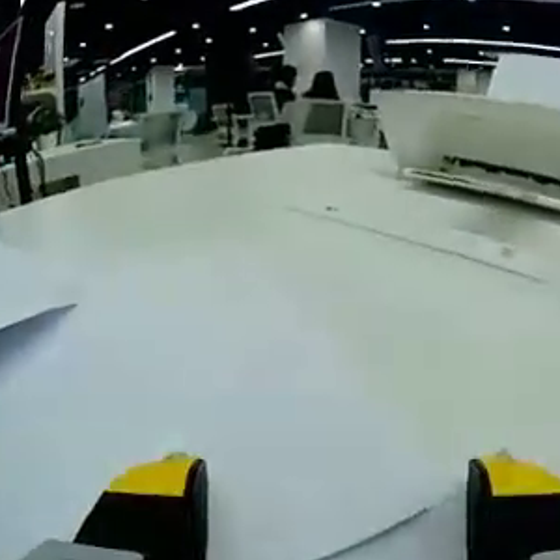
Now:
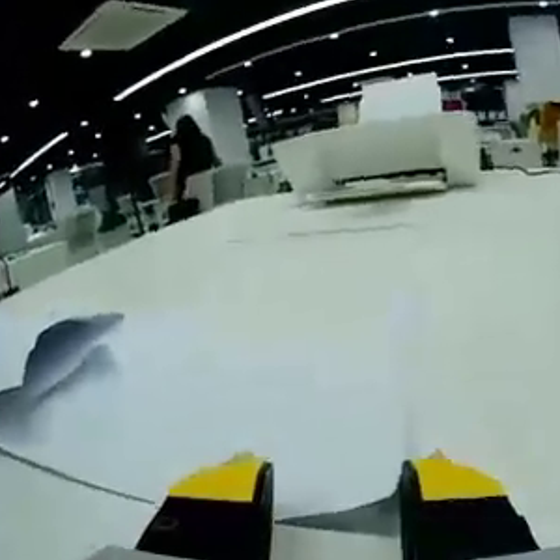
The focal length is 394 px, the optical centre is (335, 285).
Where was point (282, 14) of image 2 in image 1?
out of view
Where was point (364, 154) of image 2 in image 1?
[489, 137]
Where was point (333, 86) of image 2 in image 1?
[458, 49]
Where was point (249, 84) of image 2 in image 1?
[373, 25]
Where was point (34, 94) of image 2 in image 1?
out of view
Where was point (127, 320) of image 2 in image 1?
[70, 336]
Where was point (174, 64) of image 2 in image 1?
out of view
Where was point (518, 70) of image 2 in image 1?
out of view
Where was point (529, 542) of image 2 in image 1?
on the gripper
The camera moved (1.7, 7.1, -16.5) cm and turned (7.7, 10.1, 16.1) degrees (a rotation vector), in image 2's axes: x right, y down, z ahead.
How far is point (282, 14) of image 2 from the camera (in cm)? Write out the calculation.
Same point in image 1: out of view, so can't triangulate
Depth by eye ≈ 357.8 cm
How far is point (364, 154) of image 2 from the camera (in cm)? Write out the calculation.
Same point in image 1: (489, 137)
Lens distortion: too large to triangulate
Depth by eye ≈ 76.8 cm
